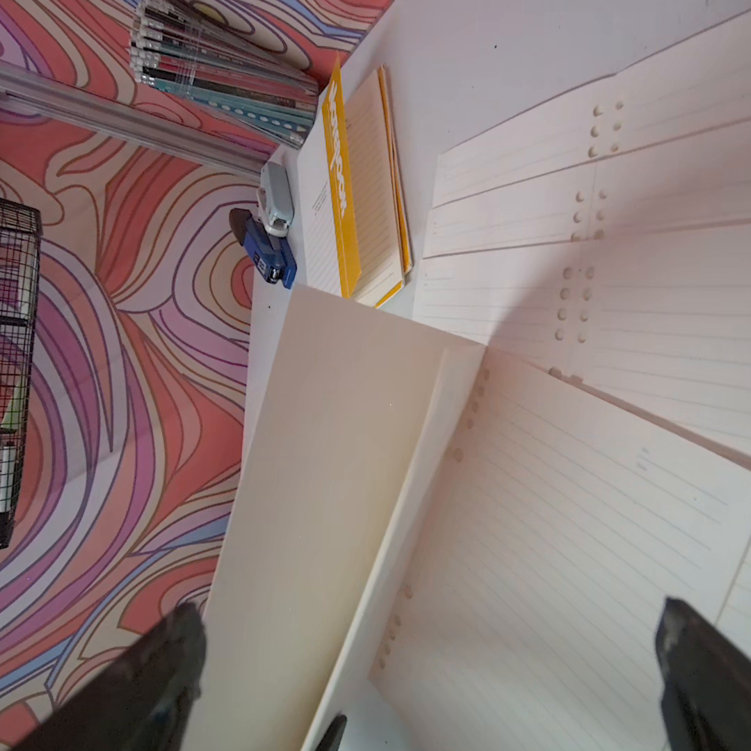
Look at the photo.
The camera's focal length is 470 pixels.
Query: How far left or right should I steer the arm to line up with the lined paper @ (587, 514)?
Result: right by 7.2 cm
Query: What is the projected distance from the fingertips to the lined paper @ (587, 514) along the approach direction?
Result: about 10.8 cm
